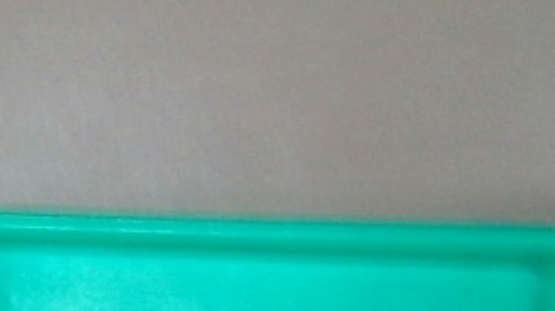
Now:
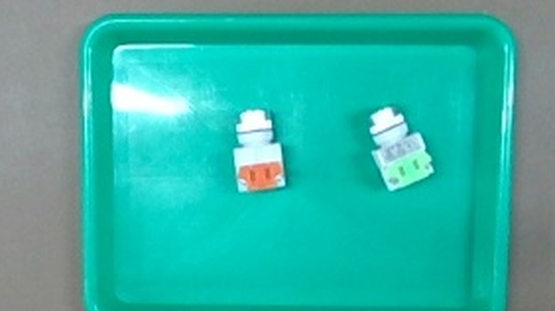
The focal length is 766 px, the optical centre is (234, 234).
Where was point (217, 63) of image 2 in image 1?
[119, 284]
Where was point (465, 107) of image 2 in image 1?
out of view
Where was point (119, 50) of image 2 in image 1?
out of view
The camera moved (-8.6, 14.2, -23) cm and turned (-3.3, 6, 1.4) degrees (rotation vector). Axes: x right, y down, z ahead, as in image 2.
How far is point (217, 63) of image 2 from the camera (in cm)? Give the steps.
Same point in image 1: (119, 284)
Lens distortion: small
Corrected for the turn = (119, 284) rotated by (3.3, -6, -1.4) degrees = (36, 244)
Disparity in x = 36 - 217 = -181 px
Pixels from centre = 36 - 234 = -198 px
Depth = (focal length * move right - pixels from centre * move ahead) / disparity = (766 * (-8.6) - (-198) * (-23)) / (-181) = (-6587.6 - 4554) / (-181) = -11141.6 / (-181) = 61.6 cm
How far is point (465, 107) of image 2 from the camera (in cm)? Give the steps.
Same point in image 1: out of view, so can't triangulate
Depth by eye ≈ 61.1 cm
